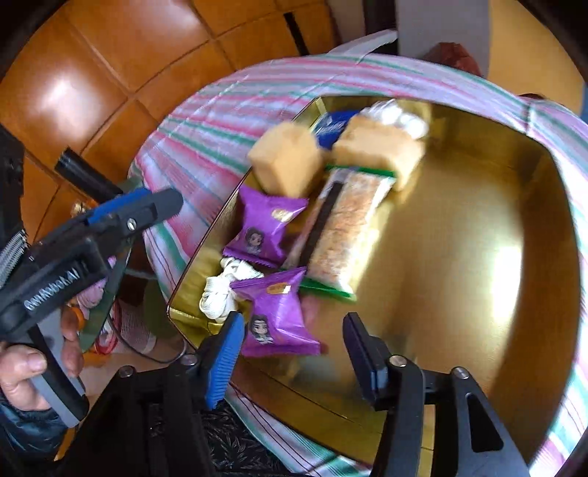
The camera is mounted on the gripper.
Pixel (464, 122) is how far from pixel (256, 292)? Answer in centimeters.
26.5 cm
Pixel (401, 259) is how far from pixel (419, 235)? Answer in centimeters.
2.7 cm
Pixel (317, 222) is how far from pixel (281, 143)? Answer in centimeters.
6.9 cm
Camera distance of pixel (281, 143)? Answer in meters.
0.163 m
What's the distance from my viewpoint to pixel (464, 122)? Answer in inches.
6.1 in
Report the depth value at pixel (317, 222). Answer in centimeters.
16.3 cm
